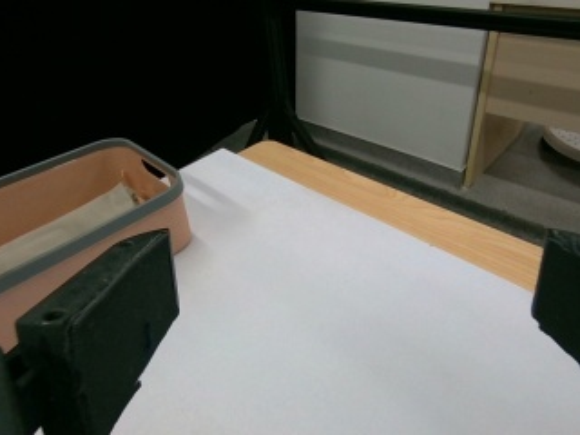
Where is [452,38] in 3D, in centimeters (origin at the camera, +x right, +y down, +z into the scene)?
(54.3, -59.7, 127.4)

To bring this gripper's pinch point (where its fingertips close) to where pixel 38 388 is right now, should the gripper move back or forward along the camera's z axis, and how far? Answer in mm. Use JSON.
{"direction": "back", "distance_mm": 50}

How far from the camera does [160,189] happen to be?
0.530m

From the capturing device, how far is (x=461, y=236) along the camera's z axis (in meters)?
0.477

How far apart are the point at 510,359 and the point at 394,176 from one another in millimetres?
1383

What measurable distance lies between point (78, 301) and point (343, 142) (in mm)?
1854

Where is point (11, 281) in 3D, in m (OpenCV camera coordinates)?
(-0.240, 0.056, 0.356)

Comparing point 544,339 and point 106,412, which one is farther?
point 544,339

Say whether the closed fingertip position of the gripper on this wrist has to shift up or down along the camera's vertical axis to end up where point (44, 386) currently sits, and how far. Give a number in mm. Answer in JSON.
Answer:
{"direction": "down", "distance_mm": 17}

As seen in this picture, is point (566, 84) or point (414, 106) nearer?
point (566, 84)

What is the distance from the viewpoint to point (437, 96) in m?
1.414

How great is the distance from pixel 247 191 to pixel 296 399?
0.323m

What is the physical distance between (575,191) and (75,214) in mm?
1644

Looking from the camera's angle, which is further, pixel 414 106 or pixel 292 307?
pixel 414 106

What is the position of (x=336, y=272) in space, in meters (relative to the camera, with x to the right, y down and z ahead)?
(0.051, 0.060, 0.428)

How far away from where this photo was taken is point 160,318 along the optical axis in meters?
0.087

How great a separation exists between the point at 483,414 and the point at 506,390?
3.0 cm

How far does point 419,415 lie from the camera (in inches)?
11.73

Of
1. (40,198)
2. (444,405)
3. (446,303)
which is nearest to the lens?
(444,405)

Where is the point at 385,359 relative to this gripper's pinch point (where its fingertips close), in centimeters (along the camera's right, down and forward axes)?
(6.7, 11.6, 22.8)

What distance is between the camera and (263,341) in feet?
1.215

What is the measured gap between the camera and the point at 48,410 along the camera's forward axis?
62 millimetres

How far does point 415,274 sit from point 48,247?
417 millimetres

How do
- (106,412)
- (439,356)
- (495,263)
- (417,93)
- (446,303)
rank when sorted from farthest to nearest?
1. (417,93)
2. (495,263)
3. (446,303)
4. (439,356)
5. (106,412)

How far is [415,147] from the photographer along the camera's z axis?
63.06 inches

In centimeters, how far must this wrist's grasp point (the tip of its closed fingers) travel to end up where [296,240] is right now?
36.9

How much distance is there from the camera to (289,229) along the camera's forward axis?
498mm
